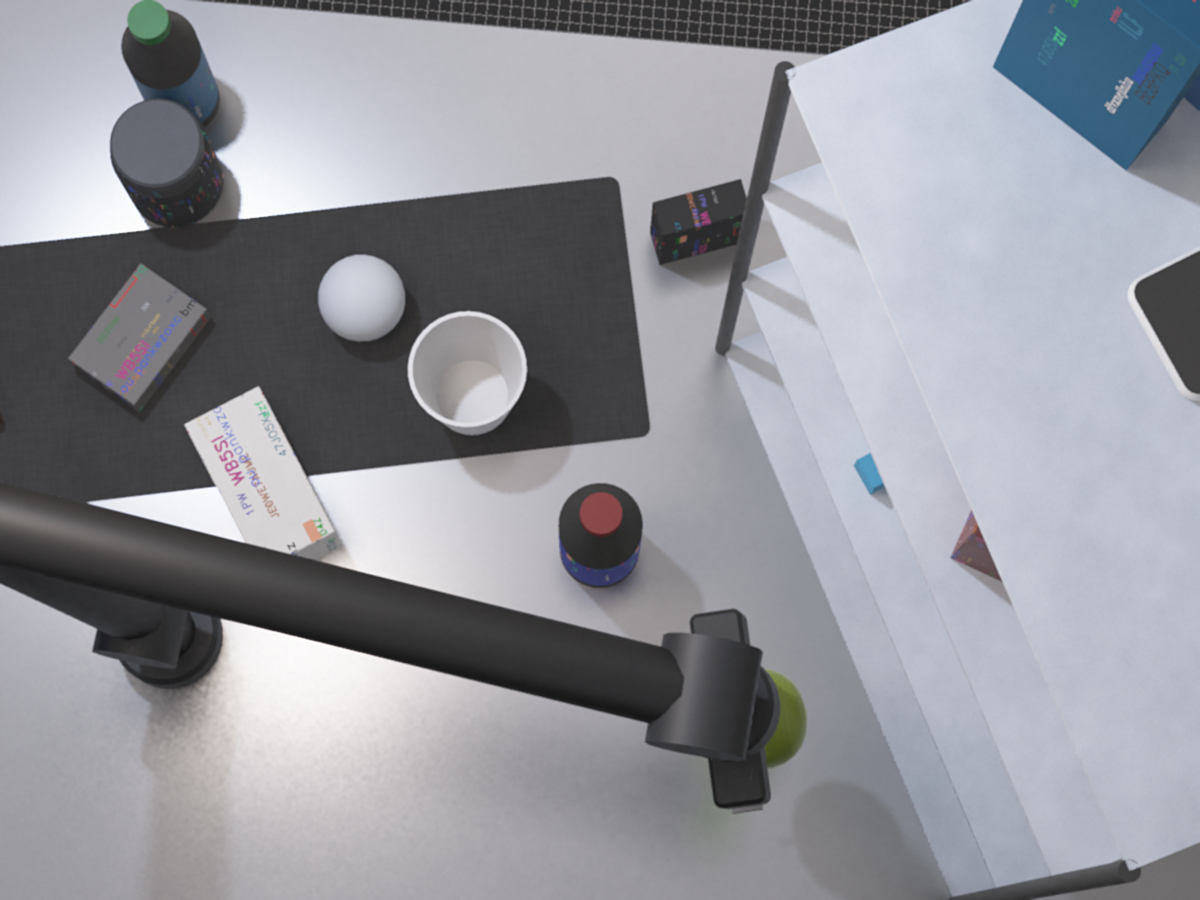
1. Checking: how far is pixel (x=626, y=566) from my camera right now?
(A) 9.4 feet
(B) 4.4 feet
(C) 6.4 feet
(C) 6.4 feet
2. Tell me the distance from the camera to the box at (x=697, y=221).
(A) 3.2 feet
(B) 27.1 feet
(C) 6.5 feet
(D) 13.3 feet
(C) 6.5 feet
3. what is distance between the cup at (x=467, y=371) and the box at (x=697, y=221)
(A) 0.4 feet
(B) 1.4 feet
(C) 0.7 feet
(C) 0.7 feet
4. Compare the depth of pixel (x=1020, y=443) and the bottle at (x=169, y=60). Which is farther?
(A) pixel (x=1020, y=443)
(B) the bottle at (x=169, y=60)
(B) the bottle at (x=169, y=60)
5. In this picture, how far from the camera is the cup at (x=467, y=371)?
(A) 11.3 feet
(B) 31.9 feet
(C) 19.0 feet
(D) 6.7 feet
(D) 6.7 feet
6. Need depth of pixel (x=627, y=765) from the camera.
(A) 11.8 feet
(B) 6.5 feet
(B) 6.5 feet
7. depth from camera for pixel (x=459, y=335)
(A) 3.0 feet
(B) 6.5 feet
(B) 6.5 feet
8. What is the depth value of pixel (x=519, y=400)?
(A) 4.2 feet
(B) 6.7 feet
(B) 6.7 feet
